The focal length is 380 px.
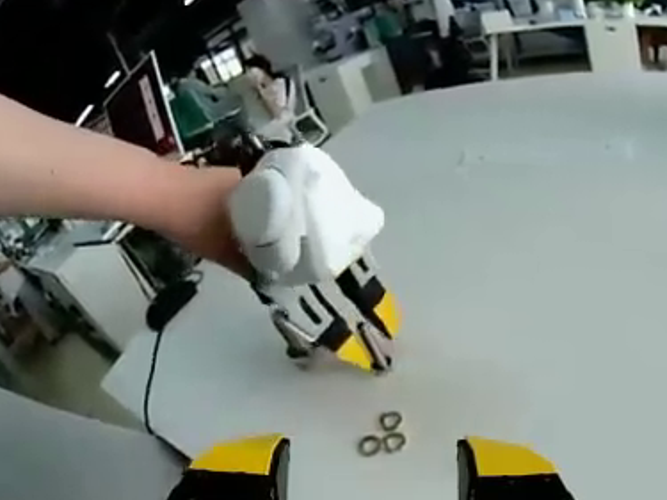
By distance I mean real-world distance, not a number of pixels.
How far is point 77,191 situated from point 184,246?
0.085 meters

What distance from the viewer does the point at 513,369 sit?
267mm

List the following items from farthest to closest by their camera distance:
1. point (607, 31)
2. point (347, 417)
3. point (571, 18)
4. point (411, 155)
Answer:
point (571, 18) > point (607, 31) > point (411, 155) > point (347, 417)

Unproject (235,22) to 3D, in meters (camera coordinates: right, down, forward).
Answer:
(-1.266, -2.924, 4.080)

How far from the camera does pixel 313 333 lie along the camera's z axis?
27.3cm

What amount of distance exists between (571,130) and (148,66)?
0.844 metres

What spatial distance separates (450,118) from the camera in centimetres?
82.8

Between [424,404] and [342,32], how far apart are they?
459.3 cm

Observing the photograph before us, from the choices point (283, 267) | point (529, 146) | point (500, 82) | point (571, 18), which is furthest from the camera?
point (571, 18)

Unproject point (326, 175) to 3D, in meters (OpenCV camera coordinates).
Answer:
(-0.004, -0.040, 0.197)

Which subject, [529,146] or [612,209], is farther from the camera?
[529,146]

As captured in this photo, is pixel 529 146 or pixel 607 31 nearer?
pixel 529 146

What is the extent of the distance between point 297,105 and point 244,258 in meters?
2.437

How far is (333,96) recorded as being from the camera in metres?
3.414

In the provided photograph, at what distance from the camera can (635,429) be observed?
0.569ft

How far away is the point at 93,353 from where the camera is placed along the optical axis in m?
2.331

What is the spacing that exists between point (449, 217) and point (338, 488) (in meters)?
0.361

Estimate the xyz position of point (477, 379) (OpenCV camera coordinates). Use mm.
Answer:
(115, 103, 274)

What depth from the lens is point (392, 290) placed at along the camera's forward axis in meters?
0.410

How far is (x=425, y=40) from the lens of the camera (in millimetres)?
3724

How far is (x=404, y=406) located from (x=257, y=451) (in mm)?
217

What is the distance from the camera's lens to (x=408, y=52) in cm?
376.6

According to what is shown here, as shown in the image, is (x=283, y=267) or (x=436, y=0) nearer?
(x=283, y=267)
